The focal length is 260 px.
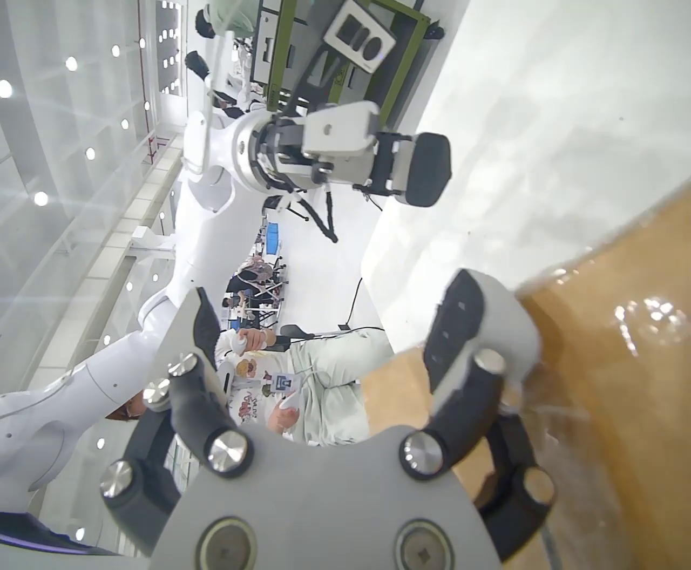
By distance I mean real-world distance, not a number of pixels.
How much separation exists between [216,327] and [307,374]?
0.900 m

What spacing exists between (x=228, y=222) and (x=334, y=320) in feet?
6.335

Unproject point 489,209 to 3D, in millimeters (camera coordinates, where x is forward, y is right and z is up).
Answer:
(287, 179, 77)

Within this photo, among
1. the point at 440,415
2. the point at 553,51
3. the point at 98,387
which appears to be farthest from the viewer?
the point at 98,387

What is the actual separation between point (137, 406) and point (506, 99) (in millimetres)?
1079

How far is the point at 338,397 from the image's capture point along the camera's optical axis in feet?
2.894

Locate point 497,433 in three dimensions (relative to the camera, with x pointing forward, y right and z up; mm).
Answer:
(72, 48, -46)

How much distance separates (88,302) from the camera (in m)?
4.202

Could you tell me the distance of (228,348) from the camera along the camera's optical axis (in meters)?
0.953

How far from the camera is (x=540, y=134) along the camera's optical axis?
0.231 m

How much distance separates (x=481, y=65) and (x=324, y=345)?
33.94 inches

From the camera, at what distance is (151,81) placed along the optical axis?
16.092 feet

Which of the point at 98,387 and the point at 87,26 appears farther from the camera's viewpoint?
the point at 87,26

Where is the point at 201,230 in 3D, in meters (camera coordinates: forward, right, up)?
(0.296, -0.154, 0.052)

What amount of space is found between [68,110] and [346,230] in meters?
5.077

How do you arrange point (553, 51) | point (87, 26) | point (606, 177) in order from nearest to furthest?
point (606, 177) → point (553, 51) → point (87, 26)

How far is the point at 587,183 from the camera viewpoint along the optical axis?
0.191m

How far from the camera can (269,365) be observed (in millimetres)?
984

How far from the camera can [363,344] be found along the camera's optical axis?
2.788 ft

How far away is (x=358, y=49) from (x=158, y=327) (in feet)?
1.403

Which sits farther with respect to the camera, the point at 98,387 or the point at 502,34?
the point at 98,387

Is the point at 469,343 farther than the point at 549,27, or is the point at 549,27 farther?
the point at 549,27

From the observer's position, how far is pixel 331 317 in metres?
2.241
